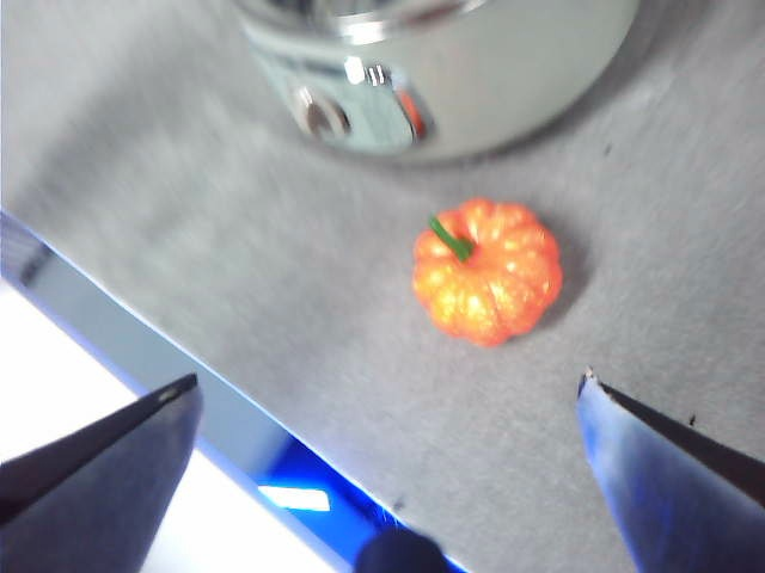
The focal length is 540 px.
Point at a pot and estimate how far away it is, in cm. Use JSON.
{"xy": [454, 66], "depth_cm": 26.5}
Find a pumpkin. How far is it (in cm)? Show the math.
Pixel: (489, 270)
Edge pixels: (434, 323), (537, 220)
Apparent span = √((537 − 434)² + (323 − 220)²) = 146 px
True span ≈ 8.2 cm
Distance from the camera = focal length × true span / apparent span = 540 × 8.2 / 146 = 30.3 cm
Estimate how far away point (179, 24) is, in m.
0.51
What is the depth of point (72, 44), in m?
0.55
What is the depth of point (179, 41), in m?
0.50
